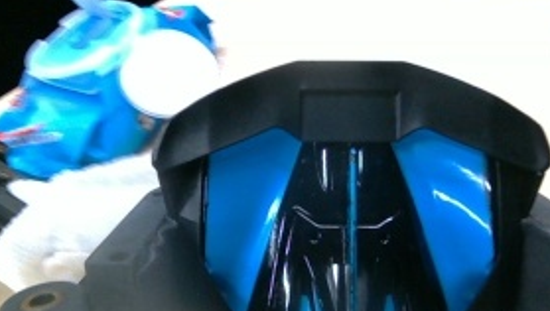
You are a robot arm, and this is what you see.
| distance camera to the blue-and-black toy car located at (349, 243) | 2.9 in |
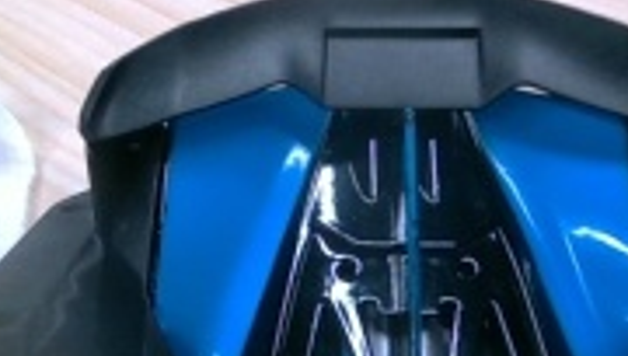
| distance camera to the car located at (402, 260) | 2.9 in |
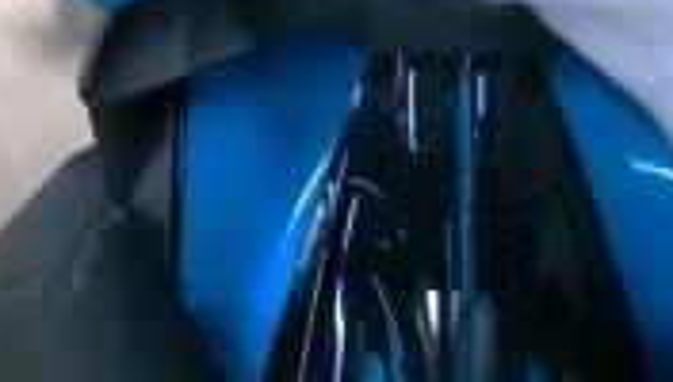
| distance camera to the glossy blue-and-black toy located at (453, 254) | 3.0 in |
